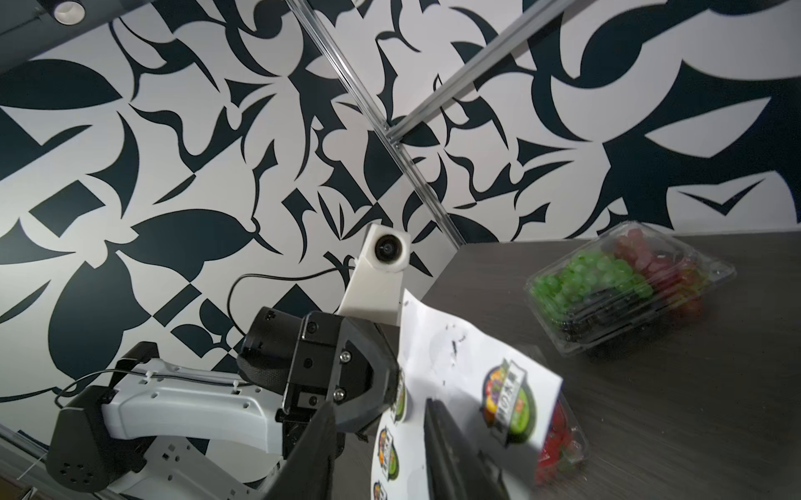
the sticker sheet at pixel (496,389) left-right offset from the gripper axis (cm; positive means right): +3.1
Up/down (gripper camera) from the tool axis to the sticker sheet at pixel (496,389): up
